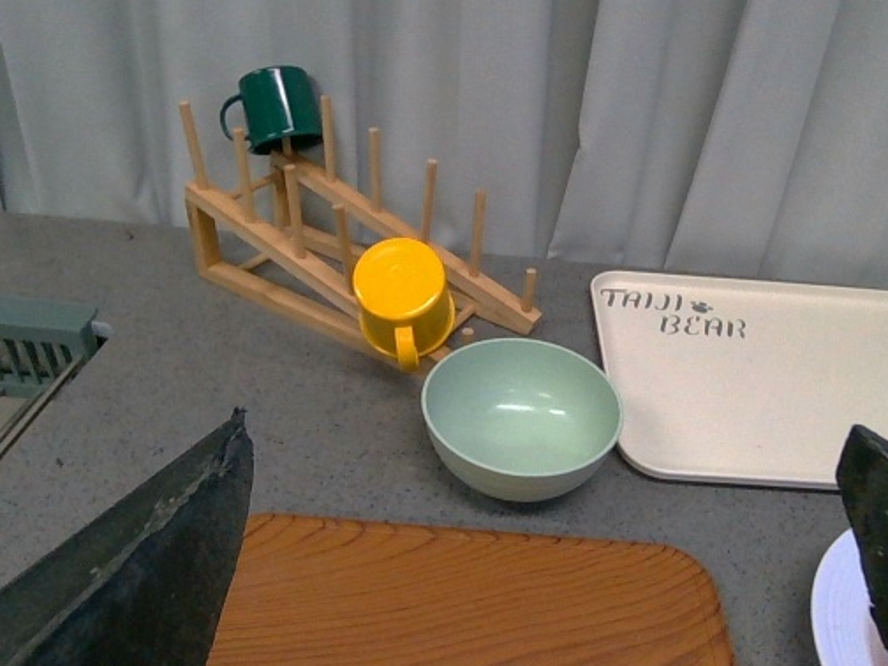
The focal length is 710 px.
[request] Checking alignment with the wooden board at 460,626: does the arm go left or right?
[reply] left
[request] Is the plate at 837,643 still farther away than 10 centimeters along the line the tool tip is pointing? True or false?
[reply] true
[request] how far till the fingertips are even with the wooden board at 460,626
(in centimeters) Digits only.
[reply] 17.0
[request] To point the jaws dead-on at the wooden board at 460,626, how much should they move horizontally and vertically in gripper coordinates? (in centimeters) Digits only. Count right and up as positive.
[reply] [-1.8, -27.3]
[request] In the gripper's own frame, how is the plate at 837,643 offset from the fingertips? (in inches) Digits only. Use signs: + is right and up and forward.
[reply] [7.2, -10.6, 6.1]
